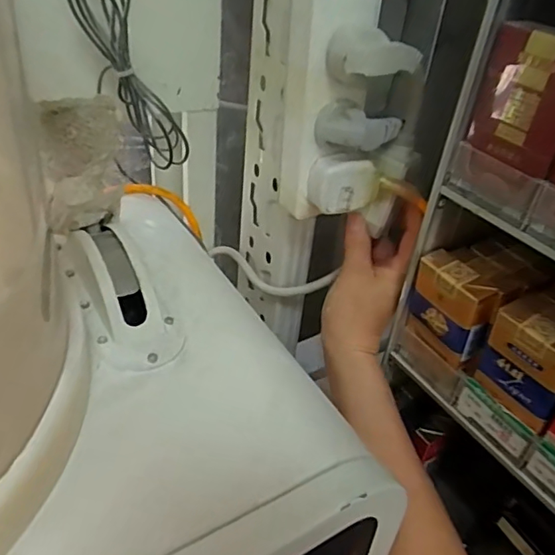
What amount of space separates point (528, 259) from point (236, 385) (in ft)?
0.789

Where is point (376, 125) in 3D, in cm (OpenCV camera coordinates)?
(6.7, -10.3, 35.6)

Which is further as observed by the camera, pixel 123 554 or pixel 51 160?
pixel 51 160

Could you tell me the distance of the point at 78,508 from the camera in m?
0.224

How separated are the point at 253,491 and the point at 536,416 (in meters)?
0.203

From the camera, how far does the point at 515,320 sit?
327 millimetres

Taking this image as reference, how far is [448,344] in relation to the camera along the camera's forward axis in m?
0.381

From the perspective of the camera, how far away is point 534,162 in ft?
0.958

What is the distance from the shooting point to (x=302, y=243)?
476 mm

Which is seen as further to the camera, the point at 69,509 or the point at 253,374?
the point at 253,374

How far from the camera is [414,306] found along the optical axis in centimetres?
40.4

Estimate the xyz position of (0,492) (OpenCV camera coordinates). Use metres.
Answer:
(-0.106, 0.082, 0.199)

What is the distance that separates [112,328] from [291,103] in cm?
19.5

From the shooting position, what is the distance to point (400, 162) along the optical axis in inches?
15.74

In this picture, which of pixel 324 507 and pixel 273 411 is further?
pixel 273 411

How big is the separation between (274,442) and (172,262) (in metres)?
0.167

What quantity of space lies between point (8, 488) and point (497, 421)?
0.301 meters

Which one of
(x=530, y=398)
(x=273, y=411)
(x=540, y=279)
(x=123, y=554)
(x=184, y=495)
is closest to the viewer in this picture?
(x=123, y=554)

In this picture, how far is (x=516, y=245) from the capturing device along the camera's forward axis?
0.397m

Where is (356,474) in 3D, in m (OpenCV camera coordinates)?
(0.039, 0.097, 0.258)

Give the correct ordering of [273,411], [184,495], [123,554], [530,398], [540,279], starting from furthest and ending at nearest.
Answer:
1. [540,279]
2. [530,398]
3. [273,411]
4. [184,495]
5. [123,554]

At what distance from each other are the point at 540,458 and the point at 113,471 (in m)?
0.266

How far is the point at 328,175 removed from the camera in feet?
1.214
